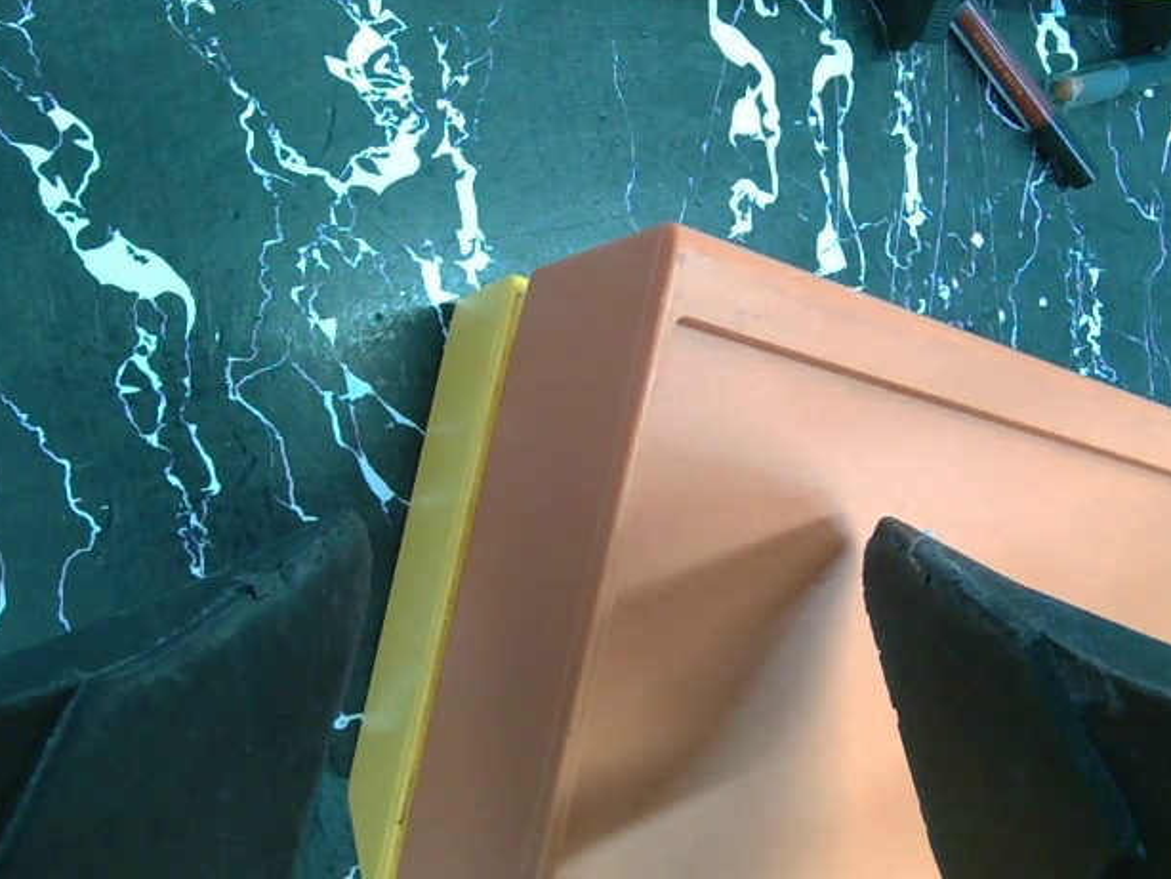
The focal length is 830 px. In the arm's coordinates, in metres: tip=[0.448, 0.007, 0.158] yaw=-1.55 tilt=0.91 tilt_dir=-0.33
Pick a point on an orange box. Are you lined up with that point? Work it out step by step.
Orange box: pixel (740, 410)
Going straight down, the gripper lands at: (615, 527)
Gap right in the image ~ 0.020 m
Gap up in the image ~ 0.022 m
Image right, in the arm's axes = (cos(yaw), sin(yaw)) = (cos(-1.55), sin(-1.55)) = (0.021, -1.000)
Image up, in the arm's axes = (-sin(yaw), cos(yaw)) = (1.000, 0.021)
Move = gap right * image right + gap up * image up = 0.020 * (0.021, -1.000) + 0.022 * (1.000, 0.021) = (0.022, -0.020) m
Target = tip + move = (0.448, 0.007) + (0.022, -0.020) = (0.470, -0.013) m
Distance to move = sqrt(0.022**2 + (-0.020)**2) = 0.030 m
Lined up (within 0.02 m)? 0.030 >= 0.02, so no
